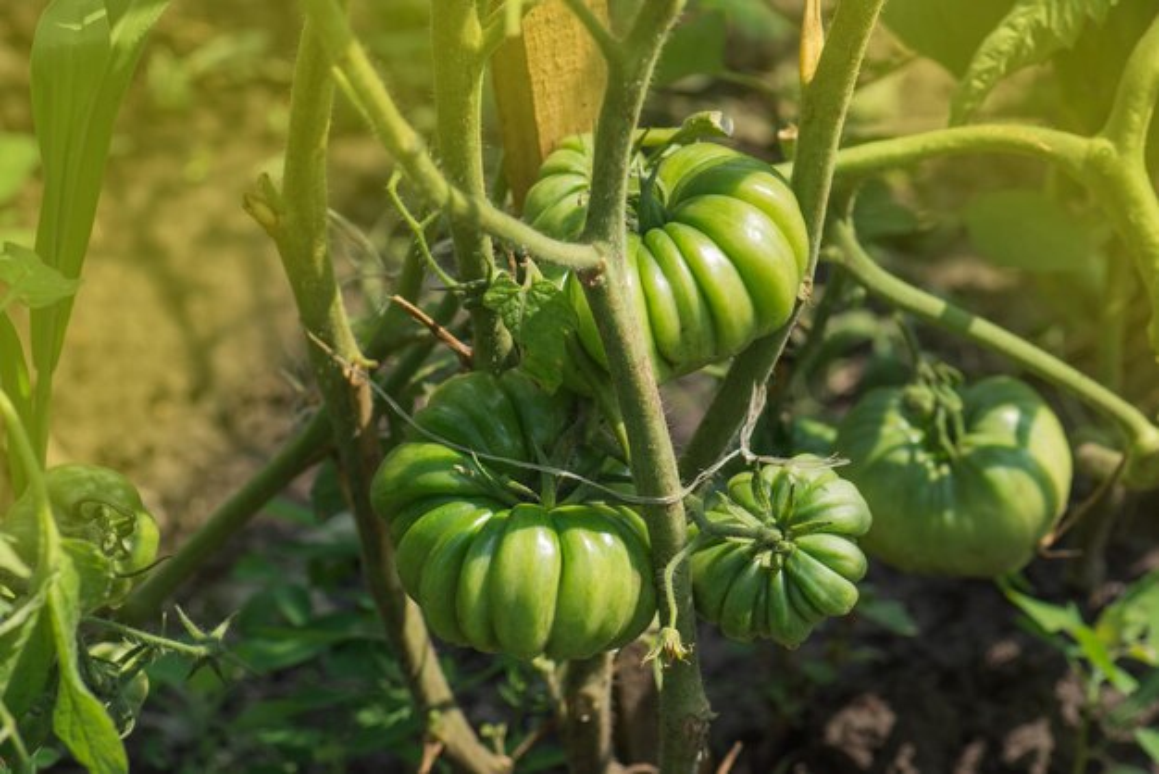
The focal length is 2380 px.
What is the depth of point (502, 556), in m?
0.672
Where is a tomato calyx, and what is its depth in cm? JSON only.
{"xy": [937, 408], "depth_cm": 86.9}
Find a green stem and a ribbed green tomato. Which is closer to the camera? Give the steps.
Green stem: pixel (963, 145), depth ≈ 77.4 cm
Ribbed green tomato: pixel (504, 536), depth ≈ 67.7 cm
Comparison: 67.7 < 77.4
Answer: ribbed green tomato
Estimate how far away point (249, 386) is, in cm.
126.7
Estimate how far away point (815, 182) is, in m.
0.719
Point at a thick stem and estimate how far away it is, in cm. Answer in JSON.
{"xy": [284, 461], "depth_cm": 80.2}
